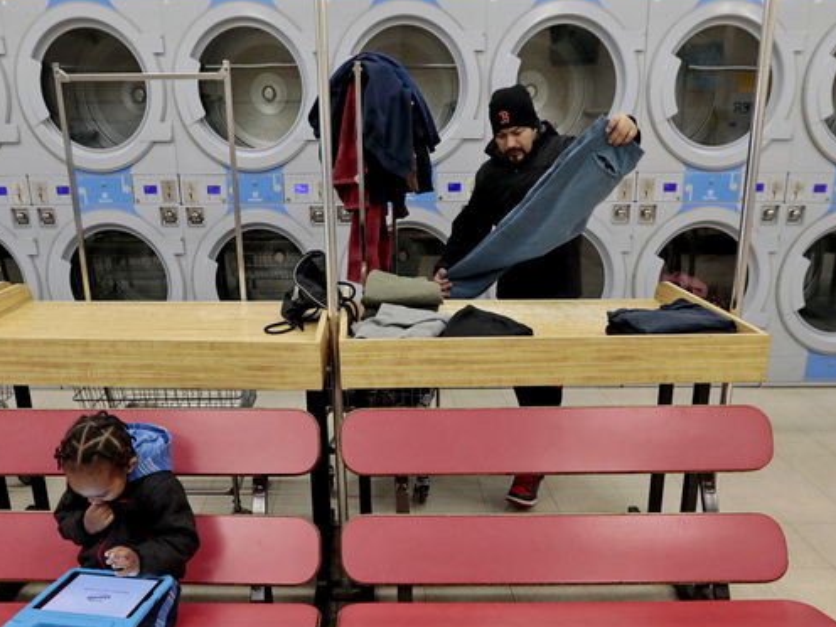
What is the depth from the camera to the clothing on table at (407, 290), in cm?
227.1
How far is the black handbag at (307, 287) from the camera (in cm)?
220.1
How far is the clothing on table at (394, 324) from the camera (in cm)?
209.4
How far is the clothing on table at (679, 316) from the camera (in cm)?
212.3
